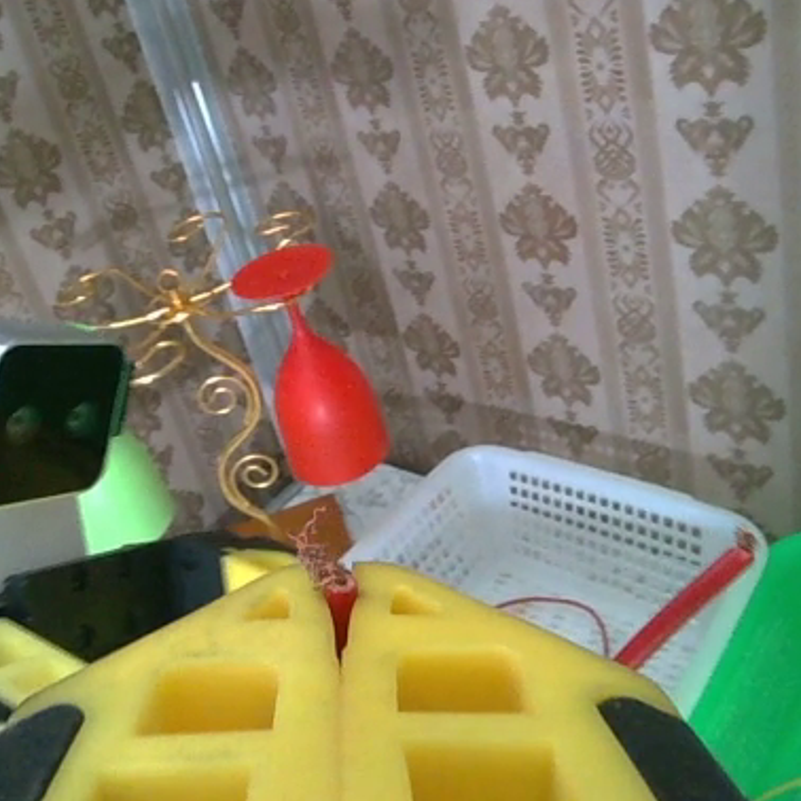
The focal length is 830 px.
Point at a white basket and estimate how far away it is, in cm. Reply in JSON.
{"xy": [503, 526], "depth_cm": 72.5}
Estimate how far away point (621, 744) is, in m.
0.058
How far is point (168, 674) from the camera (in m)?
0.070
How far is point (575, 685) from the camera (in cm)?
6.5
